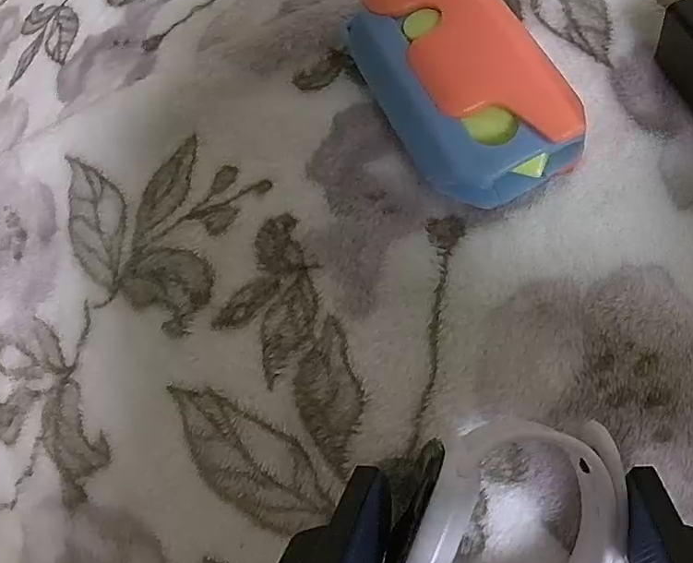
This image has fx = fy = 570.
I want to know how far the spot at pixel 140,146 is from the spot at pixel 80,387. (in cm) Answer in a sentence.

Measured in 3D, the distance from the spot at pixel 140,146 to the spot at pixel 80,387 is 7.7 centimeters.

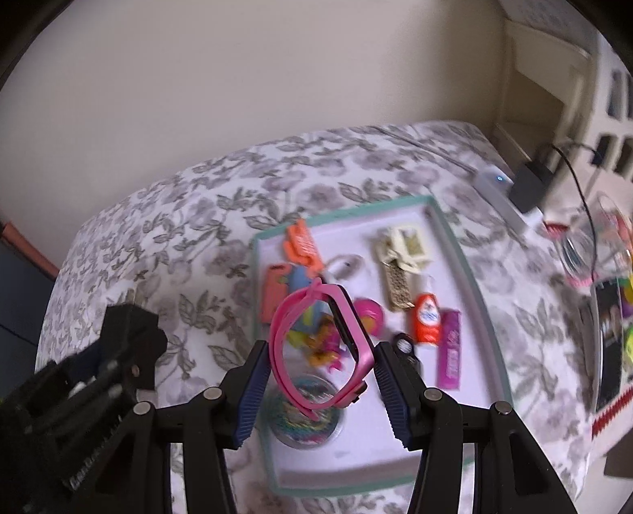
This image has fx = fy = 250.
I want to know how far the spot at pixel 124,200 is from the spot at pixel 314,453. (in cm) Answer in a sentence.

Measured in 3D, the distance from the spot at pixel 124,200 to the spot at pixel 314,453 is 78.4 centimeters.

